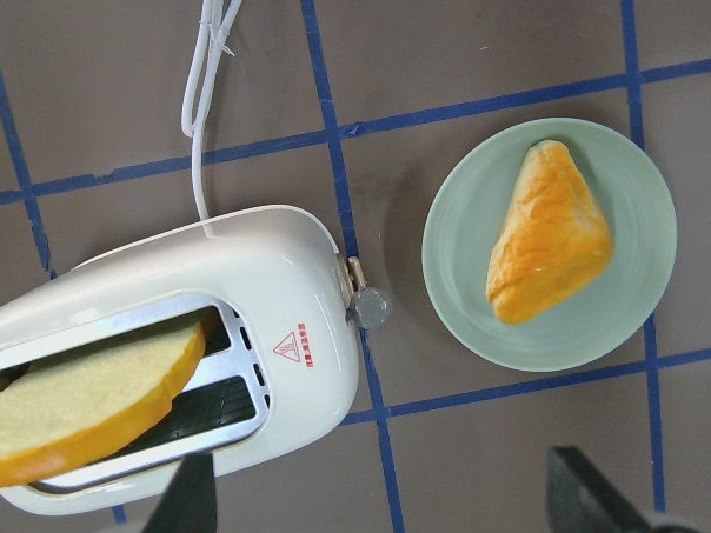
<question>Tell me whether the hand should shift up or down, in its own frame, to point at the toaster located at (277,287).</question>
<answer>up</answer>
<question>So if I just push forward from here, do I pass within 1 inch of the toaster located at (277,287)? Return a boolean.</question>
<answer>false</answer>
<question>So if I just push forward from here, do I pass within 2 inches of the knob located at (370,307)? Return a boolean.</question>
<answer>true</answer>
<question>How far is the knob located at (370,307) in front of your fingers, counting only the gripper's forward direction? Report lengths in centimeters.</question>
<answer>~15.5 centimeters</answer>
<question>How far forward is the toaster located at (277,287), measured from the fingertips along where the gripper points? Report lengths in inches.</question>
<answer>~5.0 inches</answer>
